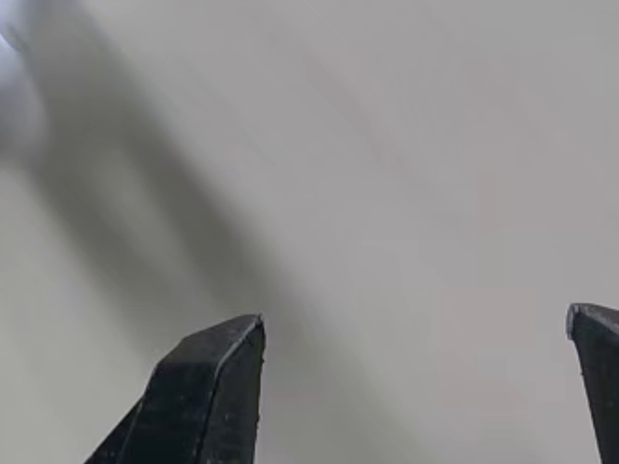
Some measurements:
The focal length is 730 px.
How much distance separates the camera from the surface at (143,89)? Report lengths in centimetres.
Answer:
33.5 centimetres
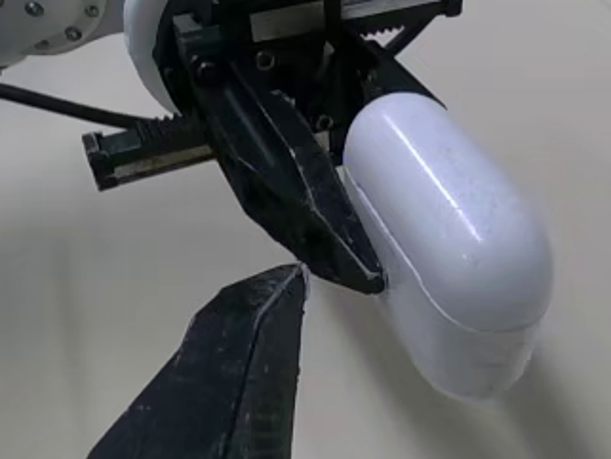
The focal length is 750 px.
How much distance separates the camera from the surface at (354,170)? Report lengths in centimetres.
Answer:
15.2 centimetres
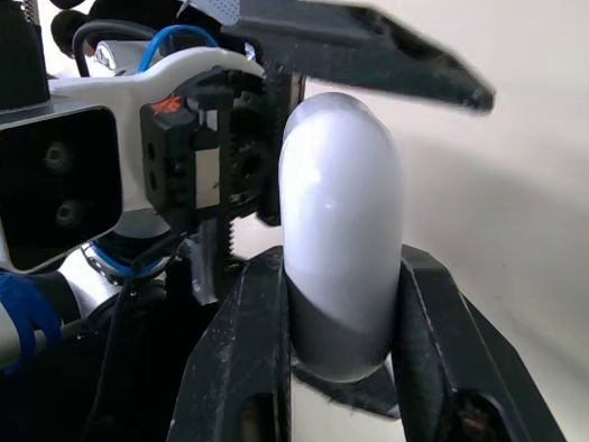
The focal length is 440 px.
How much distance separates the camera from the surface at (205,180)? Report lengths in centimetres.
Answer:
13.3 centimetres
